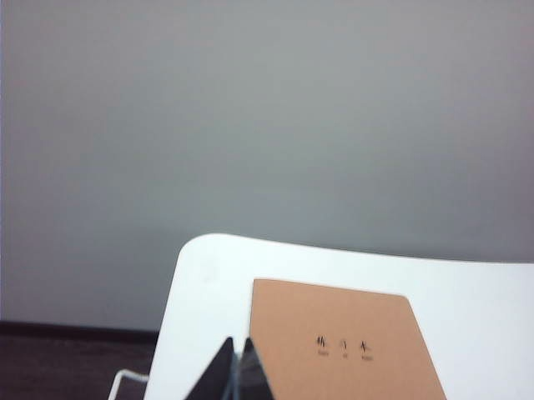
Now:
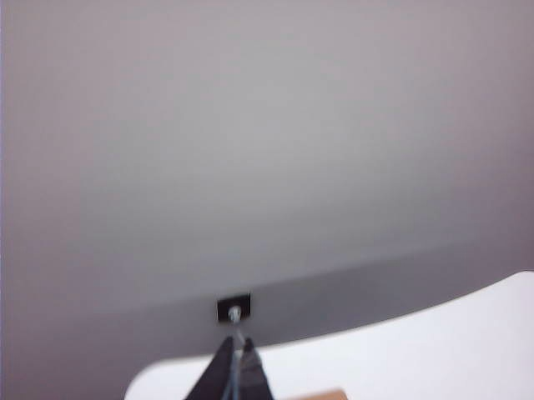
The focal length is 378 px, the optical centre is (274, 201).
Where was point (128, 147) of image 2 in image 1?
[228, 54]
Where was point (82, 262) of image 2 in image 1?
[159, 167]
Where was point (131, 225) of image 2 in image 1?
[212, 140]
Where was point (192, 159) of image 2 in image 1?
[284, 82]
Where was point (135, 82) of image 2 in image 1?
out of view
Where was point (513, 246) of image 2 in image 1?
out of view
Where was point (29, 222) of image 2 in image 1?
[125, 112]
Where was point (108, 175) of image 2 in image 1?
[204, 81]
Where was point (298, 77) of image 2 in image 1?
[409, 13]
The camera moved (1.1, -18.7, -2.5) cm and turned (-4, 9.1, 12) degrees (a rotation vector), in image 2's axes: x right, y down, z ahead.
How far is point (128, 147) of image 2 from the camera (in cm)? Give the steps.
In image 1: (228, 54)
Lens distortion: small
With the camera's turn undone = (228, 54) rotated by (4, -9.1, -12) degrees = (128, 37)
Shift in y = 37 − 147 = -110 px
Pixels from centre = 37 − 201 = -164 px
Depth = (focal length × move down − pixels from centre × move ahead) ÷ shift = (378 × (-18.7) − (-164) × (-2.5)) ÷ (-110) = (-7068.6 − 410) ÷ (-110) = -7478.6 ÷ (-110) = 68.0 cm
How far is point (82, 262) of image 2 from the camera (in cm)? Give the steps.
In image 1: (159, 167)
Lens distortion: small
With the camera's turn undone = (159, 167) rotated by (4, -9.1, -12) degrees = (81, 170)
Shift in y = 170 − 262 = -92 px
Pixels from centre = 170 − 201 = -31 px
Depth = (focal length × move down − pixels from centre × move ahead) ÷ shift = (378 × (-18.7) − (-31) × (-2.5)) ÷ (-92) = (-7068.6 − 77.5) ÷ (-92) = -7146.1 ÷ (-92) = 77.7 cm
